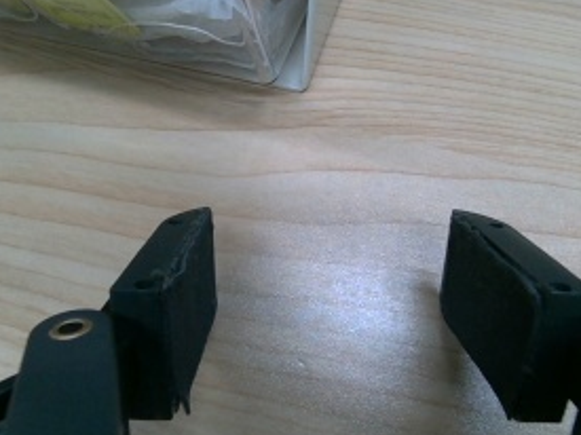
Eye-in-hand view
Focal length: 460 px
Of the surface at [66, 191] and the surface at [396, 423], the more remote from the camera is the surface at [66, 191].
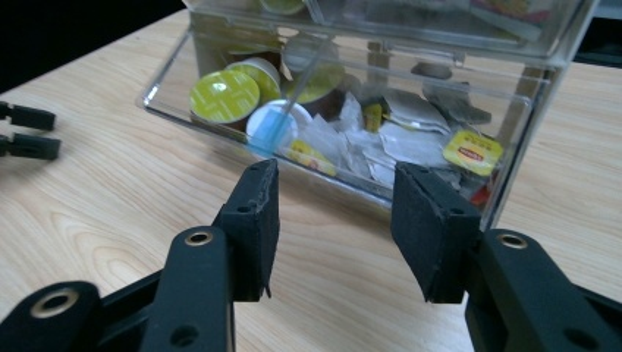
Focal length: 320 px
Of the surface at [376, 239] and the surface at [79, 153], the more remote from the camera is the surface at [79, 153].
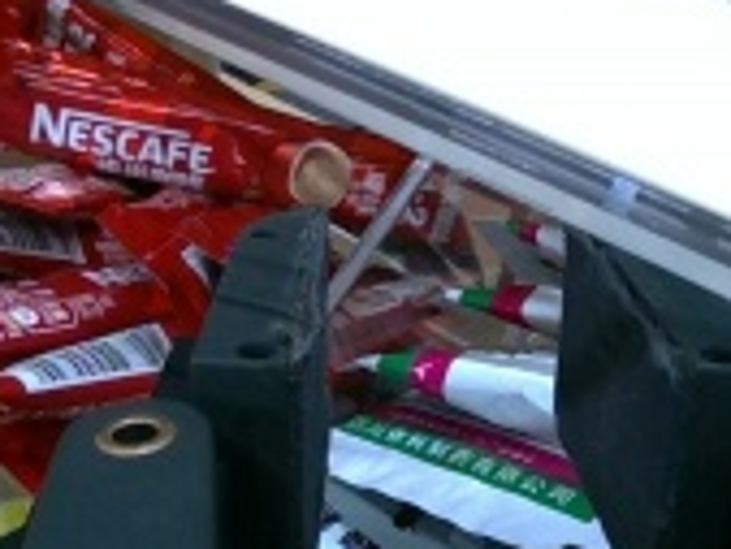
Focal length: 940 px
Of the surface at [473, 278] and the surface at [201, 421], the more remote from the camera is the surface at [473, 278].
